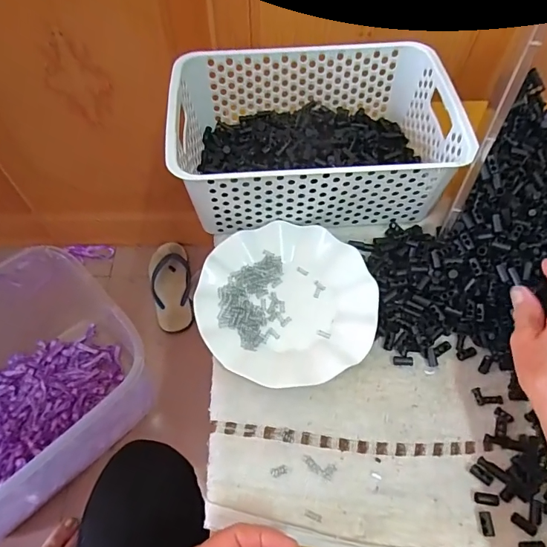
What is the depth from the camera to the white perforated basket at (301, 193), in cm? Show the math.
Opposite edges: (164, 144), (474, 131)
True size across the view ≈ 36.2 cm
Size in the image = √((474 - 164)² + (144 - 131)²) = 310 px
Focal length ≈ 430 px
Distance from the camera = focal length × true size / size in the image = 430 × 36.2 / 310 = 50.2 cm
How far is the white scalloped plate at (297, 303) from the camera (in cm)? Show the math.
Opposite edges: (192, 303), (379, 303)
True size across the view ≈ 19.8 cm
Size in the image = 379 - 192 = 187 px
Distance from the camera = focal length × true size / size in the image = 430 × 19.8 / 187 = 45.5 cm
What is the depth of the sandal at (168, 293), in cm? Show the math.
Opposite edges: (165, 243), (179, 332)
True size across the view ≈ 21.6 cm
Size in the image = √((179 - 165)² + (332 - 243)²) = 90 px
Distance from the camera = focal length × true size / size in the image = 430 × 21.6 / 90 = 103.2 cm
